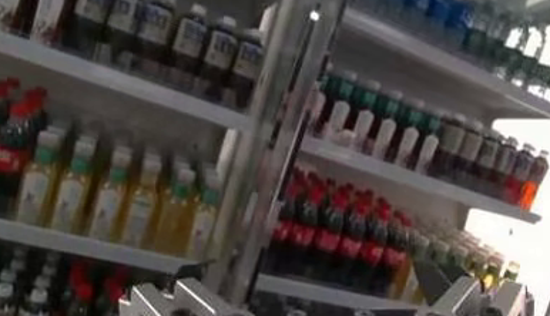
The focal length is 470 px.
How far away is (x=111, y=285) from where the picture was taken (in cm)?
111.0

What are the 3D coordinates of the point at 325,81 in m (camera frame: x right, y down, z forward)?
(0.131, -0.195, 1.202)

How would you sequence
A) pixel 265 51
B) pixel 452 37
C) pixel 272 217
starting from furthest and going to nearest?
pixel 452 37
pixel 265 51
pixel 272 217

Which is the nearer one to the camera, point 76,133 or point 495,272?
point 76,133

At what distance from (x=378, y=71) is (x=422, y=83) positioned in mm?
167

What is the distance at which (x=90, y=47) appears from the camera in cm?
101.8

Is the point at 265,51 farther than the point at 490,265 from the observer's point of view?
No

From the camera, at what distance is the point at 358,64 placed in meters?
1.52

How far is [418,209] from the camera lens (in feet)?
5.63

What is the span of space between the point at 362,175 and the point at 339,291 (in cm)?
49.5

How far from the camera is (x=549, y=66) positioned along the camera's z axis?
143.0 centimetres

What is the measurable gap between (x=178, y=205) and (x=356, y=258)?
0.50m

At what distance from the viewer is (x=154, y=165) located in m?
1.07

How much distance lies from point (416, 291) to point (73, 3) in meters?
1.14

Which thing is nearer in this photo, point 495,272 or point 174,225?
point 174,225

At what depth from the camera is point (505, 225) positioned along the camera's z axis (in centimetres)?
158.0

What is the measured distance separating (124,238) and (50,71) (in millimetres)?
520

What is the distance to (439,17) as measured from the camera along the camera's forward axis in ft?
4.28

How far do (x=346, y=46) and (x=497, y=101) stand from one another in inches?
21.67

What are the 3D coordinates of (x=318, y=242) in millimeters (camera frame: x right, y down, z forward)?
(114, 219, 1217)

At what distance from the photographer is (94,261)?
1175 millimetres

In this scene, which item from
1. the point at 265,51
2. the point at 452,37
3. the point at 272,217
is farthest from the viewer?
the point at 452,37

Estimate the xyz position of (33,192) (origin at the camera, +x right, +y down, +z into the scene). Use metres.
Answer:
(-0.499, 0.072, 0.988)
